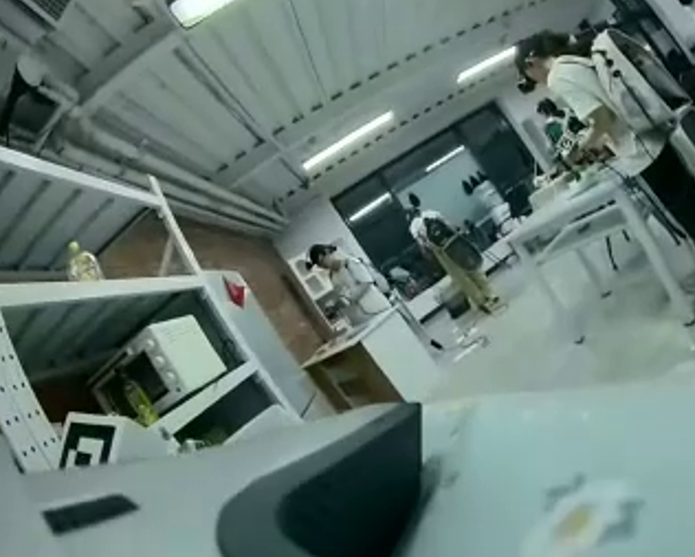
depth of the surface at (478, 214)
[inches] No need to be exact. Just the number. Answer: 156
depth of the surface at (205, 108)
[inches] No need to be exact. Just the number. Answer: 101
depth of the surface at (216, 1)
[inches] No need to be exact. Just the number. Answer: 50
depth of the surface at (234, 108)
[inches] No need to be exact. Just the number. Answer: 109
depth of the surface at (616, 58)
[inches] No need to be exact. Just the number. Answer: 29
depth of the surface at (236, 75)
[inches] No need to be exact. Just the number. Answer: 94
